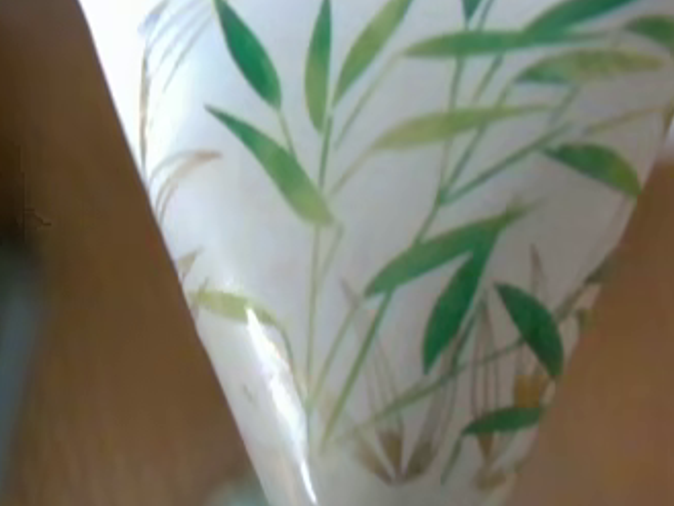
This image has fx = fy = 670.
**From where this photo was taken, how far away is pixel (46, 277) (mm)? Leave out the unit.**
457

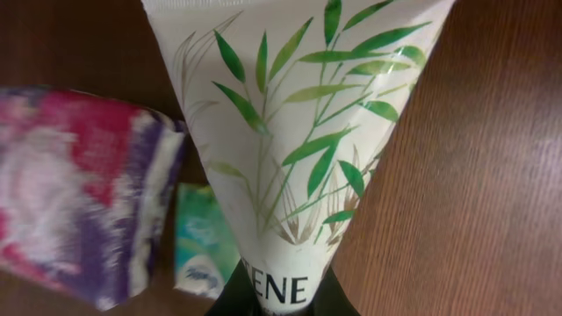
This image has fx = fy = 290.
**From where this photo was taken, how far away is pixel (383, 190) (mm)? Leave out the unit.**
193

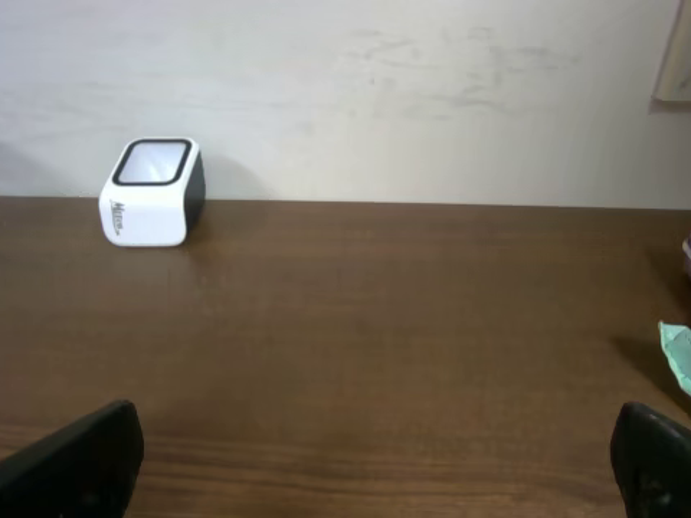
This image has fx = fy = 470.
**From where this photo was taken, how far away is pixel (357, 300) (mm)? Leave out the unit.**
432

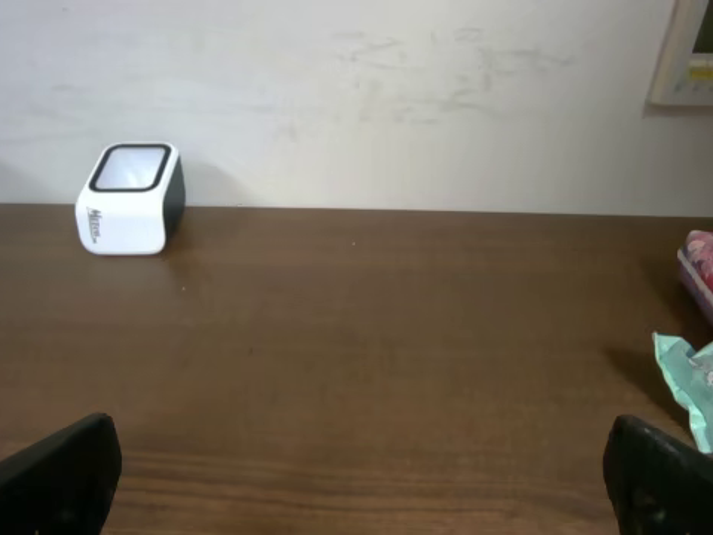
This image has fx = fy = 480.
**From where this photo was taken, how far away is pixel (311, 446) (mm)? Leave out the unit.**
302

